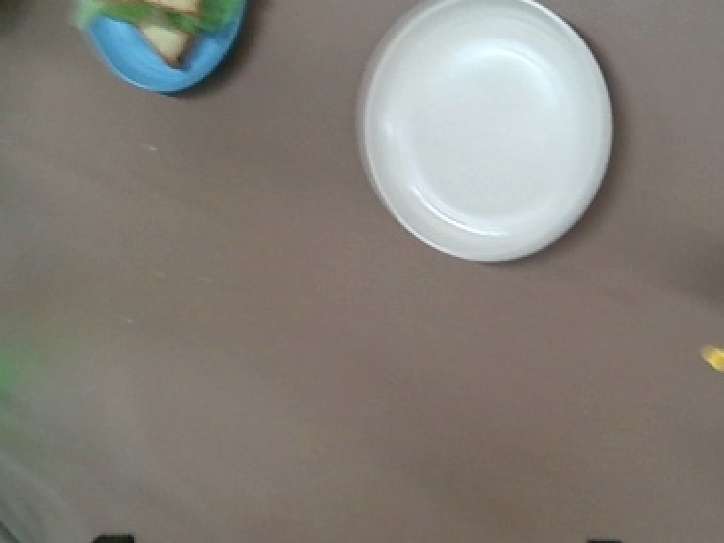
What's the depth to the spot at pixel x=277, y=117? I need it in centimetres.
69.4 centimetres
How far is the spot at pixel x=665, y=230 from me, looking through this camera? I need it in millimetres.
539 millimetres
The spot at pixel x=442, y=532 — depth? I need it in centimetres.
69.0 centimetres
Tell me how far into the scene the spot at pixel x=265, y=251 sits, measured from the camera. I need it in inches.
28.8 inches
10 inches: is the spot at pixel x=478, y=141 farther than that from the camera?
Yes
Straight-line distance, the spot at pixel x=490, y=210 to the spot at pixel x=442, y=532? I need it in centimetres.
30.2 centimetres
